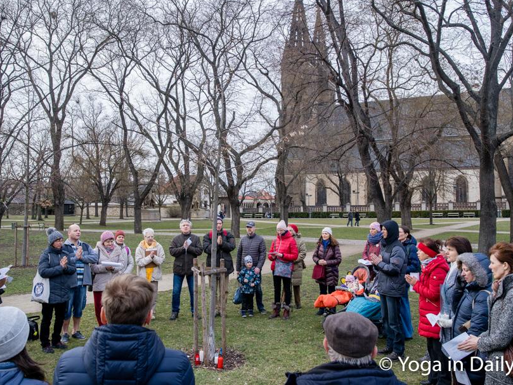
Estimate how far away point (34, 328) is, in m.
6.969
